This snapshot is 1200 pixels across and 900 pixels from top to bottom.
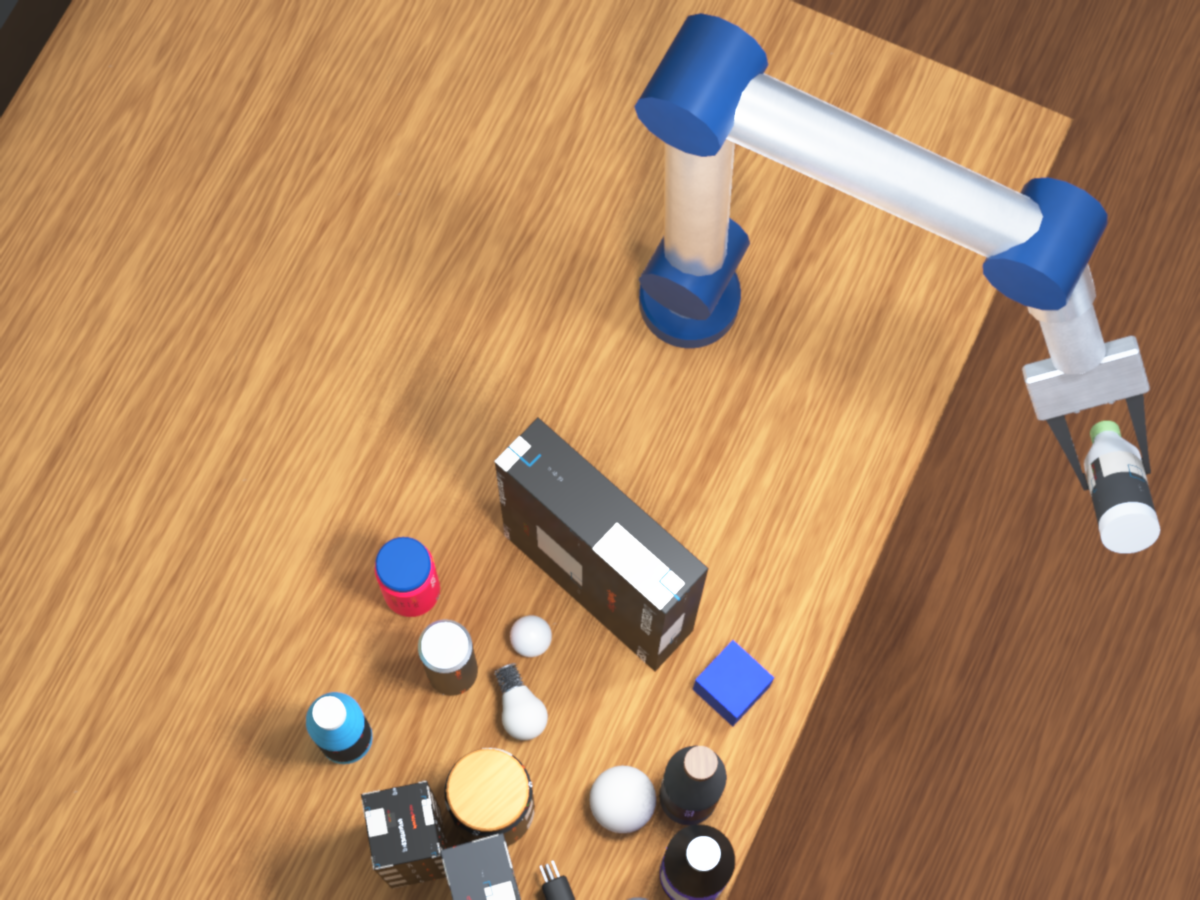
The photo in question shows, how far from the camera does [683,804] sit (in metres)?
2.009

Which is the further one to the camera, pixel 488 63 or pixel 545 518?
pixel 488 63

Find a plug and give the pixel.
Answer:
(556, 886)

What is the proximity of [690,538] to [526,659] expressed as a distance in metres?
0.216

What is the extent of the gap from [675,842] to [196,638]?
1.836 feet

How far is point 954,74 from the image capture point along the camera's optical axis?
94.09 inches

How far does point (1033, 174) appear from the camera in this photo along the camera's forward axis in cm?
235.5

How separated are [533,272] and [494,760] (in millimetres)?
575

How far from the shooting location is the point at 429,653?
2055mm

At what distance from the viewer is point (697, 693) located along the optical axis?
2.176 m

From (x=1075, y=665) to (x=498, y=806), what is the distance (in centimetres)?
118.1

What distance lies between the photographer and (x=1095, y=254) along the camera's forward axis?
10.146ft

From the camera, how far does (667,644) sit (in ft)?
6.887

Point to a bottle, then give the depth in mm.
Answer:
(692, 785), 1971 mm

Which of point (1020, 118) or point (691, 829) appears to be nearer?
point (691, 829)

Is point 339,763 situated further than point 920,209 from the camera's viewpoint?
Yes

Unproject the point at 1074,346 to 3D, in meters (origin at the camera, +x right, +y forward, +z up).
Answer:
(0.447, 1.986, 0.098)

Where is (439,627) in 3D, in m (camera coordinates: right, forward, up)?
(-0.157, 2.062, -0.174)

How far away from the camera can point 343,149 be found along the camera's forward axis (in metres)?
2.356
